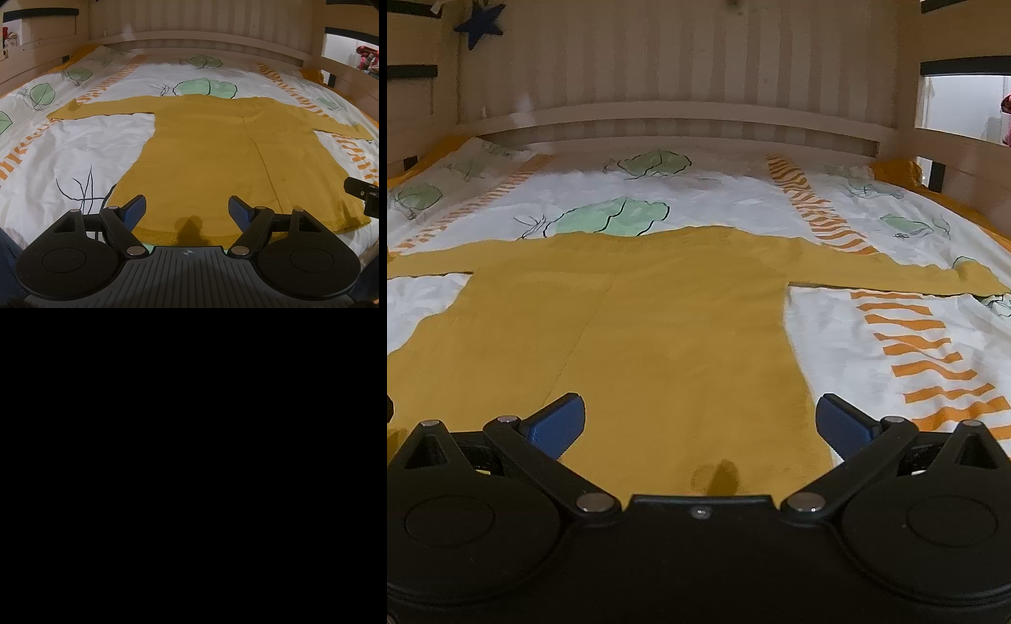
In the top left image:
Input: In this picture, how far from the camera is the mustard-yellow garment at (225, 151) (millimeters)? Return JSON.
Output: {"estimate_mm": 303}
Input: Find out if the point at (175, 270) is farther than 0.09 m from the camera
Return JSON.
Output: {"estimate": false}
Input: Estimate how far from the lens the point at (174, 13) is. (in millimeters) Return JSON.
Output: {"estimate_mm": 1002}
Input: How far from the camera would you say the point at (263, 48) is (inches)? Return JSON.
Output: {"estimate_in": 42.9}
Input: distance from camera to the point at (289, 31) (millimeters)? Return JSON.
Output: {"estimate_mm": 988}
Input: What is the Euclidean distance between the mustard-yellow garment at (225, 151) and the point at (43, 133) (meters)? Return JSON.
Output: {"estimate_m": 0.421}
